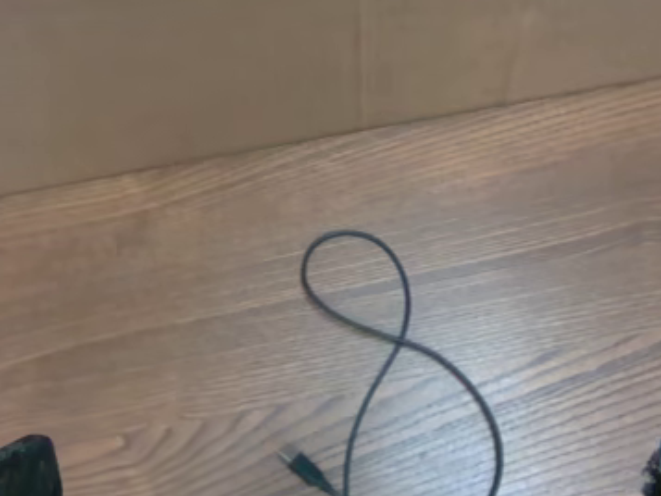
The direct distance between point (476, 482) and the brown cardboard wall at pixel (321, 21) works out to 0.386 m.
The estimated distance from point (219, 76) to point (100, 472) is 0.343 m.
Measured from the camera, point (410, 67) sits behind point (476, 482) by 0.076 m.
